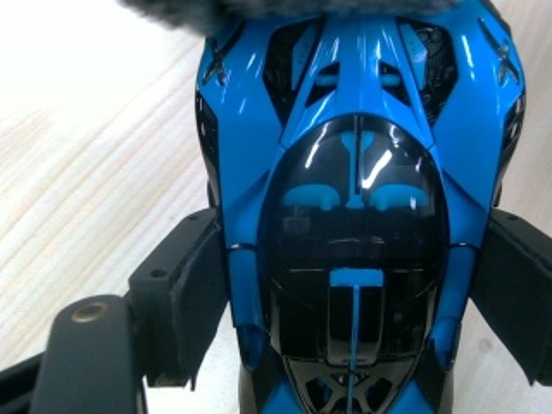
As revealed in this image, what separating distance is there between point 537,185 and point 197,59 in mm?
201

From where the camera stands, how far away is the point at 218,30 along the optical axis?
0.075 metres

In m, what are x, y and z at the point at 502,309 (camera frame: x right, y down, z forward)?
(0.047, 0.021, 0.073)

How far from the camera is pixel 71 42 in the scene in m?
0.237

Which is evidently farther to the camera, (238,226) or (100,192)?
(100,192)

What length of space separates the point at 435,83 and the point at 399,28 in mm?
12

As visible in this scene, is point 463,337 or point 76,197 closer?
point 463,337

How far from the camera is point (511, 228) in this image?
73 mm

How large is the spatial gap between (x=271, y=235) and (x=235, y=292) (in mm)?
20

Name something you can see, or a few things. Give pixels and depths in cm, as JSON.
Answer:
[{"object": "blue toy car", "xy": [352, 214], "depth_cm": 7.3}]

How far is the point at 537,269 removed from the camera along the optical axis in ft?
0.201

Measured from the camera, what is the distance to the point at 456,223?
7.6 centimetres

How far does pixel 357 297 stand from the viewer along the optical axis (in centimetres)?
7.5

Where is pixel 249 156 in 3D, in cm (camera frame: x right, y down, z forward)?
(-0.5, -1.0, 7.7)

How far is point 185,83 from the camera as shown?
220 millimetres

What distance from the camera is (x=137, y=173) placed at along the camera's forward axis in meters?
0.203

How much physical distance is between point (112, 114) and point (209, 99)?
0.164 meters

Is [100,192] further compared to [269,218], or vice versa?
[100,192]
